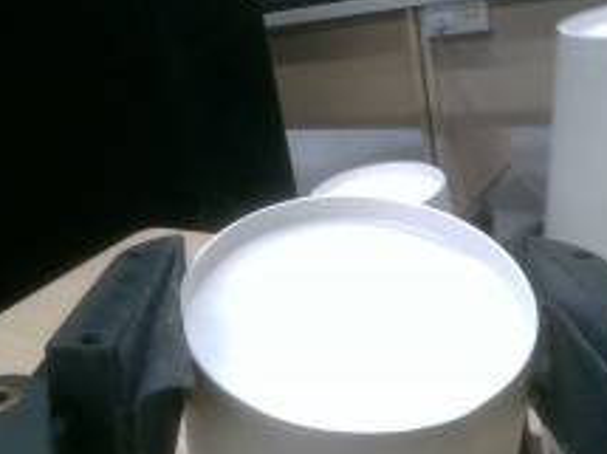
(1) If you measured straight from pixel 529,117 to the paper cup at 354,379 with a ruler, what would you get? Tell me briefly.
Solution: roughly 176.2 cm
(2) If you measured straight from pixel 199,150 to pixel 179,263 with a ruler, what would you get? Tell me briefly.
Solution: roughly 139.9 cm
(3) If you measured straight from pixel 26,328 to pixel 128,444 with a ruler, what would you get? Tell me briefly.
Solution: roughly 49.8 cm
